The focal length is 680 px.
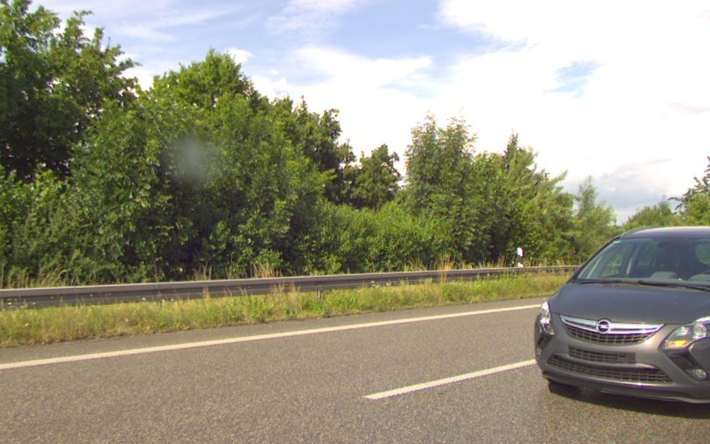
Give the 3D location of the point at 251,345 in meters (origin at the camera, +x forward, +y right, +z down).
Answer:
(9.26, -1.43, 1.64)

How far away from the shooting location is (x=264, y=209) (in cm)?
1867

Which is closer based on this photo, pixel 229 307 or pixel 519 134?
pixel 229 307

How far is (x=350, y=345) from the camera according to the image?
31.0 ft

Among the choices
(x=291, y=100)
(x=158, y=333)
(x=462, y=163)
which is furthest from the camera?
(x=291, y=100)

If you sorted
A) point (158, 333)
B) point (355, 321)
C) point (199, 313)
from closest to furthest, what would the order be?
1. point (158, 333)
2. point (199, 313)
3. point (355, 321)

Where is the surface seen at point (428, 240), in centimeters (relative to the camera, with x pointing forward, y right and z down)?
(2168, 225, 55)

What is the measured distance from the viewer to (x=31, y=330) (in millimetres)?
9226

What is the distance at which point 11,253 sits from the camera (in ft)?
42.7

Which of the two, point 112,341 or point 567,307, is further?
point 112,341

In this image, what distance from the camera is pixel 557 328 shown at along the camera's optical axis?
6.71m

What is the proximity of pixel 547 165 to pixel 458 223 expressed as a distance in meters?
13.9

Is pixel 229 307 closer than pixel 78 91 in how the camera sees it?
Yes

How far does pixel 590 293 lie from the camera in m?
6.69

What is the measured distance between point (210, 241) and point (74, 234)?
10.5 ft

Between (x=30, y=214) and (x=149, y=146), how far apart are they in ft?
9.20

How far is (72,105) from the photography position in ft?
55.1

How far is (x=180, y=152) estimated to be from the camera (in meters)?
15.5

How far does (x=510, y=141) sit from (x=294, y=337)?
26.3 meters

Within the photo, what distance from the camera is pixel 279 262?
647 inches

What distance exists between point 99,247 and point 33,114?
6000mm

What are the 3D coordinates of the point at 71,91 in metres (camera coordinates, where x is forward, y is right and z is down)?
(20.10, -8.74, -3.90)

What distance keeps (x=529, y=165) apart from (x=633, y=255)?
77.8ft
